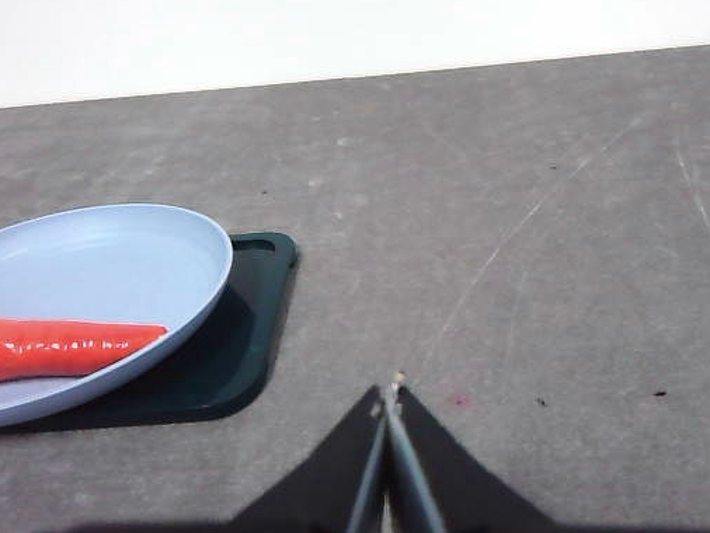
Prompt: How far does the spot at (382, 448) lie from the point of view of this shot? I need it in centimeters. Leave out the unit.
Response: 10.8

Prompt: What's the depth of the spot at (178, 508) in this frame? I need it in centimeters. Leave out the unit.
Response: 26.0

Prompt: depth from camera for the spot at (445, 147)
I need it in centimeters. Leave out the unit.
Response: 53.7

Prompt: Which one is more in the foreground, the spot at (185, 197) or the spot at (199, 345)?
Response: spot at (199, 345)

